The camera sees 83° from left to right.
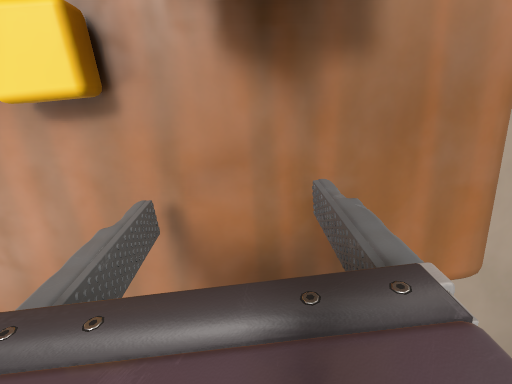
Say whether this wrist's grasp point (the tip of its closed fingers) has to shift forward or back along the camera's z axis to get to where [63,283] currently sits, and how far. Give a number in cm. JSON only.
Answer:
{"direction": "back", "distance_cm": 8.3}

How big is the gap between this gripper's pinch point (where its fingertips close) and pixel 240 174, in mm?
38

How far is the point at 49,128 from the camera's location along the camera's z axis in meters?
0.191

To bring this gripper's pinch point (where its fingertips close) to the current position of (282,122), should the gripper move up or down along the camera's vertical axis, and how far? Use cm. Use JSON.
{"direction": "up", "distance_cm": 5.9}

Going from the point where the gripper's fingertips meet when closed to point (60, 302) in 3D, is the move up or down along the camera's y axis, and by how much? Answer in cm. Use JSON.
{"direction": "down", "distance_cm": 2.6}

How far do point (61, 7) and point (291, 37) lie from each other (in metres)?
0.130

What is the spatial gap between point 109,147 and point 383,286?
0.632 ft

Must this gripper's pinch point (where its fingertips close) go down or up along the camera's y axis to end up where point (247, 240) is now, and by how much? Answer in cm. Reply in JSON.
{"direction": "down", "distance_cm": 2.9}

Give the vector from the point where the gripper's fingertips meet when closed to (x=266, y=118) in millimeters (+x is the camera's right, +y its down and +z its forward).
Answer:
(21, -62, 19)

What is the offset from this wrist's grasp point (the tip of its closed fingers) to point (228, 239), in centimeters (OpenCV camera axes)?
(-0.8, 2.8, 4.6)

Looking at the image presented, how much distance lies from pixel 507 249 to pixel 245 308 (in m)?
1.701

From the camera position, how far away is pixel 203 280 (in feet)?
0.787

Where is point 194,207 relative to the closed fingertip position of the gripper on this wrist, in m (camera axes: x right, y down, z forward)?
(-0.033, 0.002, 0.034)

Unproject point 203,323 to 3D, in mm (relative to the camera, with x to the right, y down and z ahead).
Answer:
(-11, 29, 63)

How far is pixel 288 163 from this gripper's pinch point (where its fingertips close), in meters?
0.058

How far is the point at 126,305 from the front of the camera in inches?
2.81

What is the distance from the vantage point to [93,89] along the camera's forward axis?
0.171m

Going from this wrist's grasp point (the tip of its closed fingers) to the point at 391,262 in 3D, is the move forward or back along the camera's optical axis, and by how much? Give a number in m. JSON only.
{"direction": "back", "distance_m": 0.093}

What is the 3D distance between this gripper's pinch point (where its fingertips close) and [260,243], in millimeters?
62

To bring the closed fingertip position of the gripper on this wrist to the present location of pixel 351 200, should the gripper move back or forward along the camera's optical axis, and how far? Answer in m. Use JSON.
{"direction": "back", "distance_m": 0.043}
